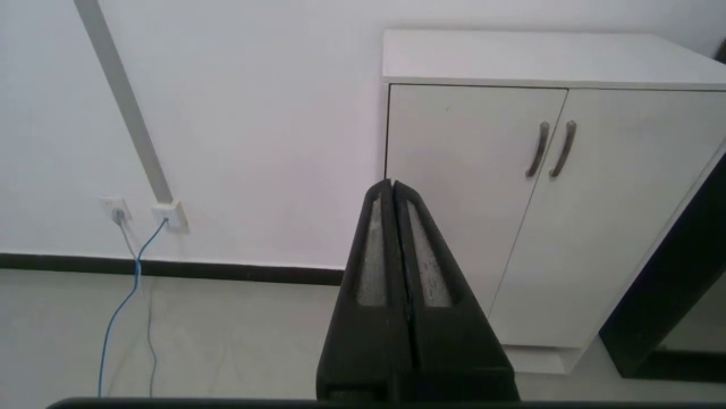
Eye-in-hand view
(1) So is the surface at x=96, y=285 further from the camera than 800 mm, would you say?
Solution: Yes.
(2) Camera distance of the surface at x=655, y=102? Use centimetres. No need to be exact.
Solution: I'd say 57 cm.
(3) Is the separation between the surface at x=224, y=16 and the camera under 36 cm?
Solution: No.
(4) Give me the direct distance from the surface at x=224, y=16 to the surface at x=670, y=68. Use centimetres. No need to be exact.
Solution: The distance is about 86 cm.
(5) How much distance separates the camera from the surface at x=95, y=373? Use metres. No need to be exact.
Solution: About 1.10 m.
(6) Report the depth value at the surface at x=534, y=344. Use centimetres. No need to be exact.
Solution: Around 102 cm.
